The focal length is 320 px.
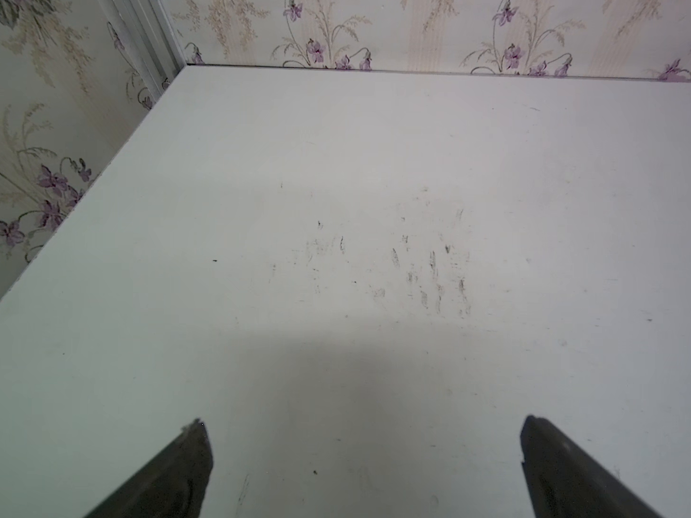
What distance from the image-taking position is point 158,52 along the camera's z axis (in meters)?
0.407

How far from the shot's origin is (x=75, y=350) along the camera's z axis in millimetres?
199

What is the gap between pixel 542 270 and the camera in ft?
0.644

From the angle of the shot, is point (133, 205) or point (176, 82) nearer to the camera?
point (133, 205)

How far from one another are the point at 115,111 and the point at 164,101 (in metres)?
0.080

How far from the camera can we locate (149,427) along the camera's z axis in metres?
0.171

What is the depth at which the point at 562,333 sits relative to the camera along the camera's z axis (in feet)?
0.567

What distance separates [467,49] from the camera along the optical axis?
14.12 inches

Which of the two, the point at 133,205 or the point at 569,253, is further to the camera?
the point at 133,205

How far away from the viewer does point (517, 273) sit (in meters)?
0.197

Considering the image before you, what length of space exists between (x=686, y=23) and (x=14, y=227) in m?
0.679

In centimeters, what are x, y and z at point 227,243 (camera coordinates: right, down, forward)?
(-8.2, -1.0, 23.4)

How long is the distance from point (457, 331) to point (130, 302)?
20.3cm

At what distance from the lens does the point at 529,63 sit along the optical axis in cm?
35.4

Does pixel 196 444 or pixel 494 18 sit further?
pixel 494 18

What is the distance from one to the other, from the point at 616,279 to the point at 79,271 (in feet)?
1.164

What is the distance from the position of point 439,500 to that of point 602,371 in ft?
0.352

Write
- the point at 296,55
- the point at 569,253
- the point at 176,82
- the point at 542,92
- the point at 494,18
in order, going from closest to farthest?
the point at 569,253 → the point at 542,92 → the point at 494,18 → the point at 176,82 → the point at 296,55

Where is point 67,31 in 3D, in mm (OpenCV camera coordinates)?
(-268, -208, 331)

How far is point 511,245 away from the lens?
0.688 ft

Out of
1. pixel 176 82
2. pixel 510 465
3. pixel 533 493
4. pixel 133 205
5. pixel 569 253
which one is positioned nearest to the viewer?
pixel 533 493

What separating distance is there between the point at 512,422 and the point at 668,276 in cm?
14.3

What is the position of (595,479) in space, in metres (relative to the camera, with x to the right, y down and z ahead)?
(0.055, 0.045, 0.065)
